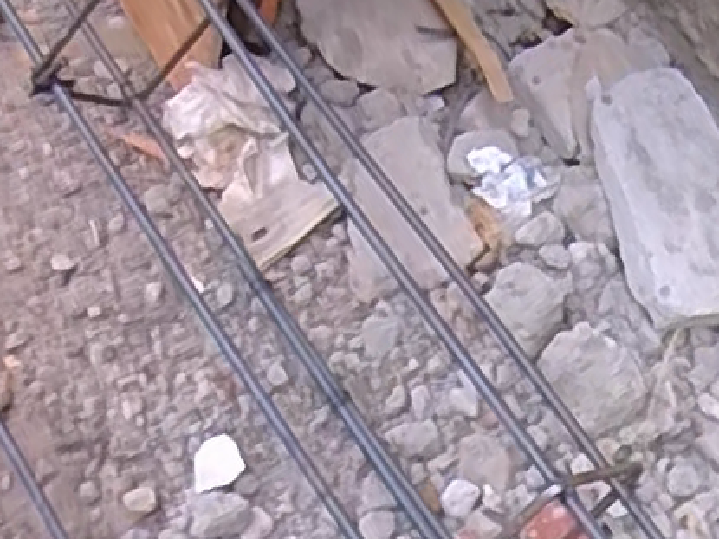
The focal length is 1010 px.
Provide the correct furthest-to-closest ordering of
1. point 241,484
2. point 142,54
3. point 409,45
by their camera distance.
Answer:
point 142,54 > point 409,45 > point 241,484

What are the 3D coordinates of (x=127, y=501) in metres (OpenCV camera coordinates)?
(-0.123, 0.123, 0.551)

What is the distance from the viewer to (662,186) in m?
0.556

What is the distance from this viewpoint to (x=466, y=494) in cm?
54.3

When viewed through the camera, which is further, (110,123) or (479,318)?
(110,123)

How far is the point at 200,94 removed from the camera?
1.989ft

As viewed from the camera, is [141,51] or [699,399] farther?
[141,51]

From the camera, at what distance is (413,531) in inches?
21.24

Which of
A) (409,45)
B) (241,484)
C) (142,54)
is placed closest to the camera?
(241,484)

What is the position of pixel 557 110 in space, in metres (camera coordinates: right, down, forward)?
(0.120, -0.097, 0.605)

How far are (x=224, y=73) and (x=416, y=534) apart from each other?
0.286 metres

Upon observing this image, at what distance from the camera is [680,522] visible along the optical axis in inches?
20.86

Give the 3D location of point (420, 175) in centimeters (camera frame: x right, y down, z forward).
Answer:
(3.5, -5.5, 58.6)

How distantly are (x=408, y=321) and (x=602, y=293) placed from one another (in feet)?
0.367

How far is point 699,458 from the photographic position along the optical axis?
0.543 meters

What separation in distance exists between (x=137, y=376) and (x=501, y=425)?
0.678 ft

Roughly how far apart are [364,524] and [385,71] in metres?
0.272

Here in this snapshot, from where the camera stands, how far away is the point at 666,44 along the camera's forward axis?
62.1 centimetres

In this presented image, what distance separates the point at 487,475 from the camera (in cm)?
54.9

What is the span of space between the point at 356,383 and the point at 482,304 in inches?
3.36

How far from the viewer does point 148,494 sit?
21.67 inches

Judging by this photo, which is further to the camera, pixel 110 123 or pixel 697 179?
pixel 110 123

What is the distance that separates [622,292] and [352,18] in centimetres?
24.0
